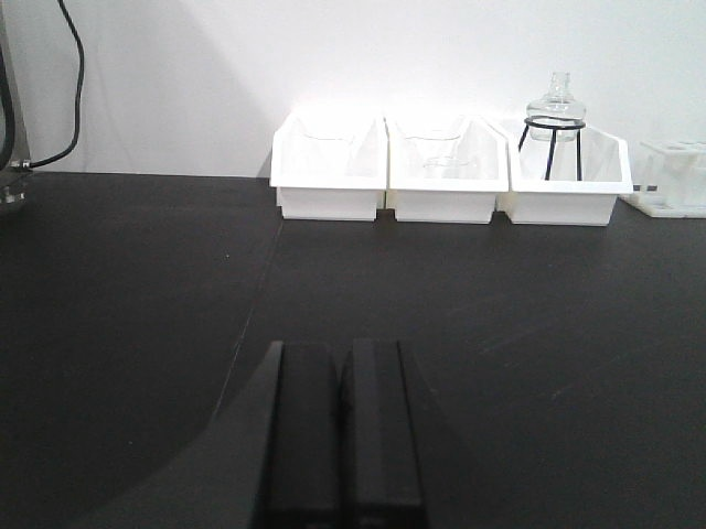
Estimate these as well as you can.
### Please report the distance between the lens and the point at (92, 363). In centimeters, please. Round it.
43 cm

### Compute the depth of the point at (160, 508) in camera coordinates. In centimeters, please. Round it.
6 cm

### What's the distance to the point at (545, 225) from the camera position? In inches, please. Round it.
29 in

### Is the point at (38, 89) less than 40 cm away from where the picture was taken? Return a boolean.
false

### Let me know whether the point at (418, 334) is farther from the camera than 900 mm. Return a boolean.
false

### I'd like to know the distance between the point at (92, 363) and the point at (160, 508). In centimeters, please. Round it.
41 cm

